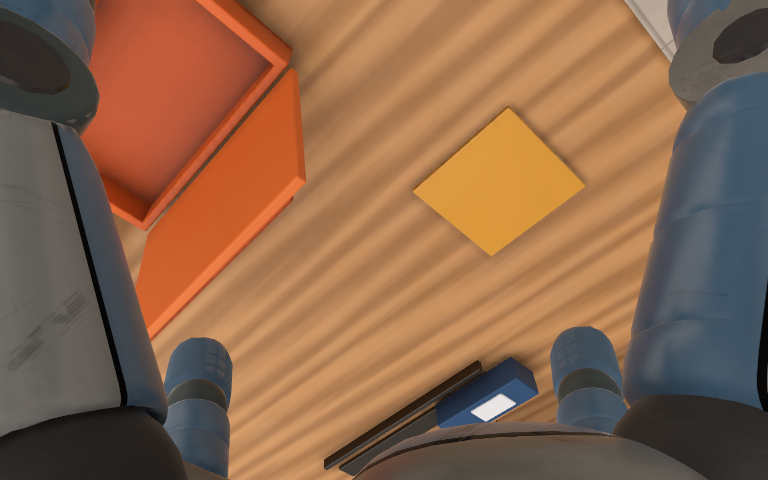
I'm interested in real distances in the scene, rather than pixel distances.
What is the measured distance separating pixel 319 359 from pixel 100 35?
42.5cm

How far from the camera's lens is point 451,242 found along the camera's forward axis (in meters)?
0.586

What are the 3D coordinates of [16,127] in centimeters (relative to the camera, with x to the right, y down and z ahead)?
(-4.2, -1.3, 6.3)

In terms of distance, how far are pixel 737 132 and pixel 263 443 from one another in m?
0.826

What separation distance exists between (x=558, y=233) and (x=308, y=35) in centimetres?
31.8

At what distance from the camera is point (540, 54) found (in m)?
0.468

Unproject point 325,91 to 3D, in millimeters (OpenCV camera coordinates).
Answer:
(-51, -129, 483)

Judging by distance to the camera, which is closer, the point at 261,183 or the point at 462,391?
the point at 261,183

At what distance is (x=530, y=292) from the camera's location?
632 millimetres

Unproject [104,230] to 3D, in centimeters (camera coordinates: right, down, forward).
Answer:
(-3.3, -0.1, 6.5)

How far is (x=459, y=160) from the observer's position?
1.707 ft

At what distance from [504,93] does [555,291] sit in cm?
25.2

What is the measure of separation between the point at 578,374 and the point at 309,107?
379 millimetres

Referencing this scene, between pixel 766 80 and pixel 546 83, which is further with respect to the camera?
pixel 546 83

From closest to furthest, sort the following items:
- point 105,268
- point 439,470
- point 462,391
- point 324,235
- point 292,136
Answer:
point 439,470
point 105,268
point 292,136
point 324,235
point 462,391

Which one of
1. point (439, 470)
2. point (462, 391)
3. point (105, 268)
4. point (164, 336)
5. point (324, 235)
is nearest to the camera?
point (439, 470)

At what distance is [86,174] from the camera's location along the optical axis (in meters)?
0.068

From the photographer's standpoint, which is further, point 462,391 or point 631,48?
point 462,391

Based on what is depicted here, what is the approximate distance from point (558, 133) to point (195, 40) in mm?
324

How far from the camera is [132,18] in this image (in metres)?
0.437

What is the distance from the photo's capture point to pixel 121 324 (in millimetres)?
58

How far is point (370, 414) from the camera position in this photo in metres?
0.764

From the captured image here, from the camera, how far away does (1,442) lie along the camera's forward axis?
0.048m
